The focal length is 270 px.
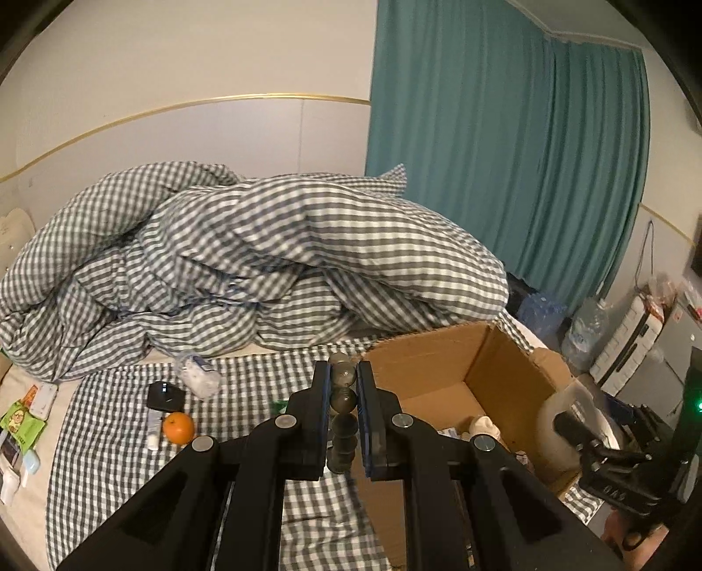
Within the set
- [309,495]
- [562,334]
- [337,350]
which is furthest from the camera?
[562,334]

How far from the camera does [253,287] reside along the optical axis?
0.452 m

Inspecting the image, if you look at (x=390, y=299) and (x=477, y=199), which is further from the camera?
(x=477, y=199)

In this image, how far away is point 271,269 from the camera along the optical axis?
48.3cm

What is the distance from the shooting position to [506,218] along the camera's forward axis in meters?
1.808

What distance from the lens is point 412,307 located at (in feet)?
1.417

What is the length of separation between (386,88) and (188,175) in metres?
1.157

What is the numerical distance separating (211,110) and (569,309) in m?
2.671

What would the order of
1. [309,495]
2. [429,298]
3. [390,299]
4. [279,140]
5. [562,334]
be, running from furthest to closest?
[562,334] > [279,140] > [390,299] > [429,298] > [309,495]

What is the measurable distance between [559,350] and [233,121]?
2332 millimetres

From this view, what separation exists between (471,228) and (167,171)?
193.7 centimetres

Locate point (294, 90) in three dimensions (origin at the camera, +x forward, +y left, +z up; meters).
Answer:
(0.937, 0.211, 0.948)

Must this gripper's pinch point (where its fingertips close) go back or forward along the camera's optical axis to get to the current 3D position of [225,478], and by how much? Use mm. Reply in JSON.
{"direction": "back", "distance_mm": 73}

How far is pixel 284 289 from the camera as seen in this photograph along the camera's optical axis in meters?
0.488

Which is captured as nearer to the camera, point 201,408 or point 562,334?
point 201,408

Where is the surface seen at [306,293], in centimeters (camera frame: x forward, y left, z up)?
(51.3, 6.7, 1.4)

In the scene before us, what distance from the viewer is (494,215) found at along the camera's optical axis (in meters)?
1.784

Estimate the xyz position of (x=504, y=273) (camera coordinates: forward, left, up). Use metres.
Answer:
(0.454, -0.315, 0.053)

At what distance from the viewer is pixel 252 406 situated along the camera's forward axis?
42.6cm

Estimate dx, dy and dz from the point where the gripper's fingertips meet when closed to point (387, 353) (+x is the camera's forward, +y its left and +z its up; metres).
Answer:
(0.237, -0.064, -0.038)

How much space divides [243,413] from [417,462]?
427 mm

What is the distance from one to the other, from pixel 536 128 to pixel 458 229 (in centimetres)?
192.4

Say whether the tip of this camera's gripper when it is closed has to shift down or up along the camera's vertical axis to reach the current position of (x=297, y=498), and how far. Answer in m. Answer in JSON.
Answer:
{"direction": "down", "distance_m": 0.238}

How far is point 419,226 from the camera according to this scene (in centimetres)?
40.1

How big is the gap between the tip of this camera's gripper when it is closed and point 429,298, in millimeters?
293

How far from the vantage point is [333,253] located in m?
0.413
